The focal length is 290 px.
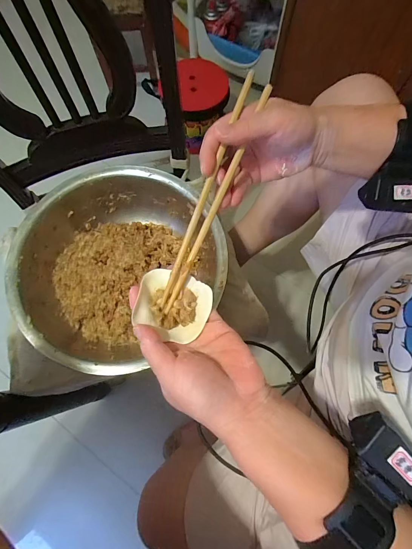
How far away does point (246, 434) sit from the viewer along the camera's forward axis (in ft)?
0.714

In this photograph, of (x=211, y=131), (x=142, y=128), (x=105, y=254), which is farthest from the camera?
(x=142, y=128)

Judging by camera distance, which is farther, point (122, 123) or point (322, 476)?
point (122, 123)

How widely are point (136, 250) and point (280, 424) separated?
1.226ft

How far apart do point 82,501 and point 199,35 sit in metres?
1.639

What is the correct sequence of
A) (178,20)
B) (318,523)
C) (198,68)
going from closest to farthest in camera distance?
(318,523) < (198,68) < (178,20)

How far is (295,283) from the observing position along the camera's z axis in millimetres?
992

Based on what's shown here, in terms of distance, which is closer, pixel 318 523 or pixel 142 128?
pixel 318 523

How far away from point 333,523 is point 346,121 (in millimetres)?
340

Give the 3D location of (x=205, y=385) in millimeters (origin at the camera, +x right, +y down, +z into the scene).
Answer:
(0, 84, 219)

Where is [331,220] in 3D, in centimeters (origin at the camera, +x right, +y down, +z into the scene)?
(20.2, -8.7, 46.4)

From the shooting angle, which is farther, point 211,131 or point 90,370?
point 90,370

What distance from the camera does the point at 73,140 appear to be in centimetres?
55.2

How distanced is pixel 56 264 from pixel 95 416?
642 mm

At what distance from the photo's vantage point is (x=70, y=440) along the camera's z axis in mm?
886

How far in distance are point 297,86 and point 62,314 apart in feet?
3.898

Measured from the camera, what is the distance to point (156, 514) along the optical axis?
1.399 feet

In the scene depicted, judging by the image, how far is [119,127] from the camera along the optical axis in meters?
0.553

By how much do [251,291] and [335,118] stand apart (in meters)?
0.332

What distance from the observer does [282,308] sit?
39.88 inches

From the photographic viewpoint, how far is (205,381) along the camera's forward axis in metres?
0.221

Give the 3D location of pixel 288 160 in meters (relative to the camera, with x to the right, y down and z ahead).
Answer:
(0.088, -0.121, 0.307)

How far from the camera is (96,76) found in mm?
477
